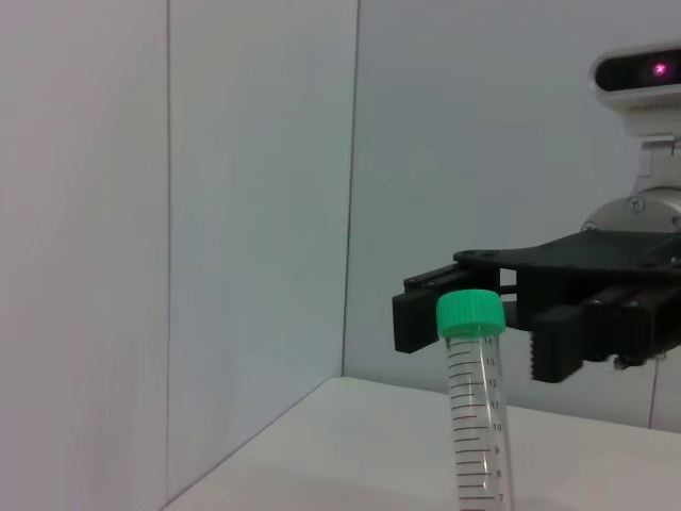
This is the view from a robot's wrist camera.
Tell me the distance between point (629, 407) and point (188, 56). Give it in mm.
around 634 mm
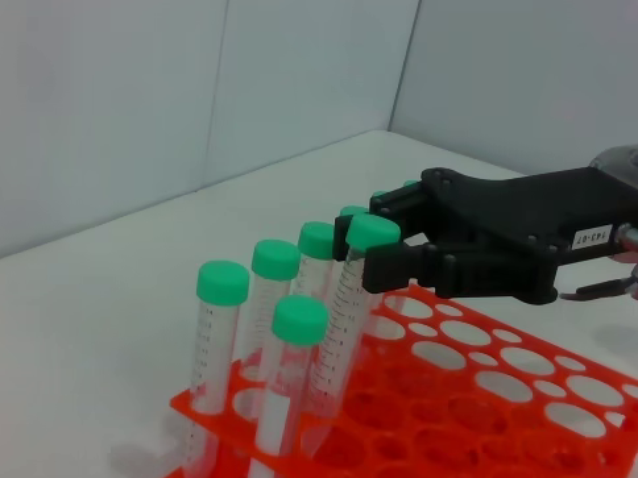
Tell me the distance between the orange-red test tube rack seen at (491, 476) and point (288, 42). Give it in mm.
around 507 mm
